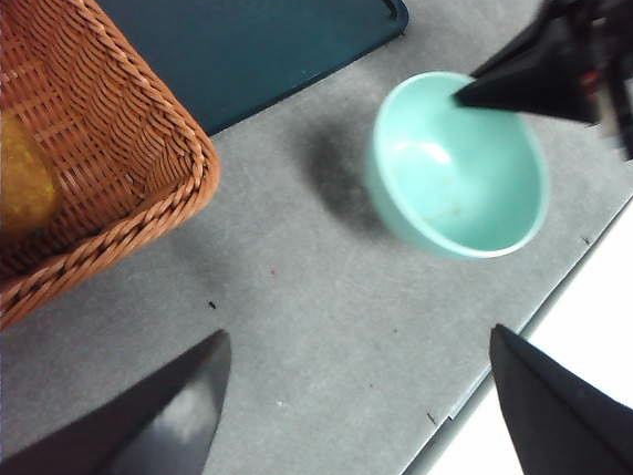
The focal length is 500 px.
the wicker basket located at (100, 122) distance (gripper tips)	10 in.
the yellow-brown fruit located at (22, 183) distance (gripper tips)	8 in.
